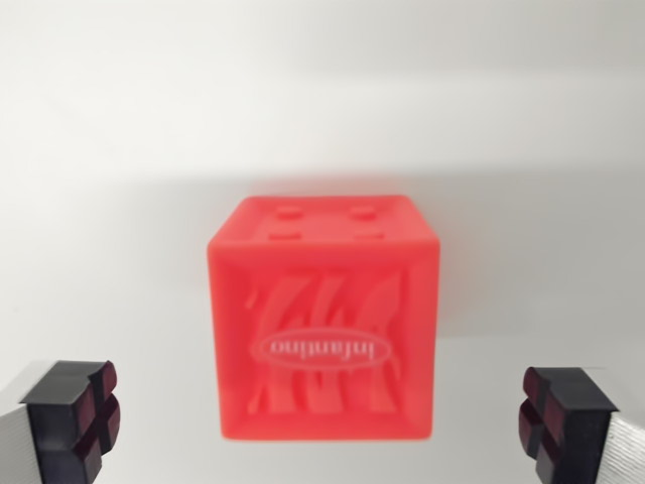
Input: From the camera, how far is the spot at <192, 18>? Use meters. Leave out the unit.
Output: 0.149
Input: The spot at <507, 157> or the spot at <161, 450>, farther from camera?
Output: spot at <161, 450>
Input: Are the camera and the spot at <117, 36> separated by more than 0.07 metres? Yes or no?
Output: Yes.
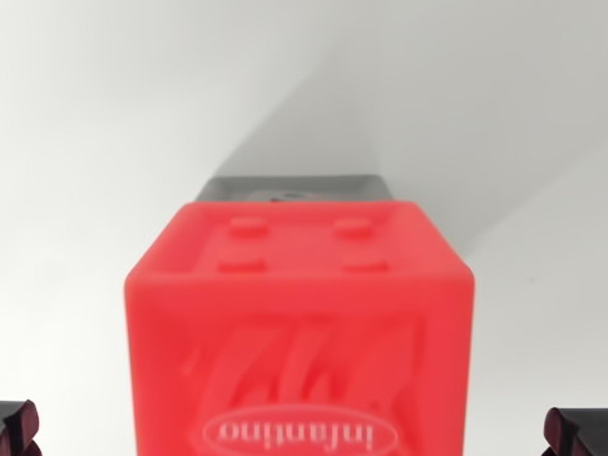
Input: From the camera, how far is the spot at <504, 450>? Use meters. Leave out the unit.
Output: 0.225
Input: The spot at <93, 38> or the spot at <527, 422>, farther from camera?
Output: spot at <527, 422>
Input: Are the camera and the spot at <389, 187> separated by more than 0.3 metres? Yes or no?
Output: No.
